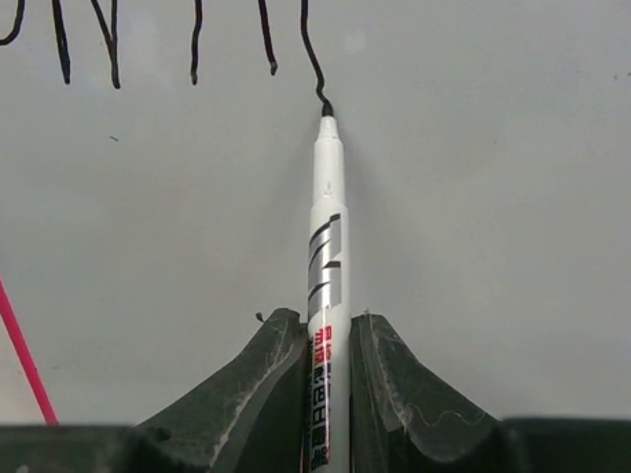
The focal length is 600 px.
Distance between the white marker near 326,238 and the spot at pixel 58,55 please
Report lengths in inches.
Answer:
The real-world distance between the white marker near 326,238 and the spot at pixel 58,55 is approximately 3.9 inches.
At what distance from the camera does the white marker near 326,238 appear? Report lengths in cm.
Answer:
The range from the camera to the white marker near 326,238 is 14.6 centimetres.
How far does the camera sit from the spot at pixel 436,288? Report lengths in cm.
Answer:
The z-distance from the camera to the spot at pixel 436,288 is 19.3 centimetres.
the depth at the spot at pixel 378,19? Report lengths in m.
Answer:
Relative to the camera, the spot at pixel 378,19 sits at a depth of 0.154 metres.
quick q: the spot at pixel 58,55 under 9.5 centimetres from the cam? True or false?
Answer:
false
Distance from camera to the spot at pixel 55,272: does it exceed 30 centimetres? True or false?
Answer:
false
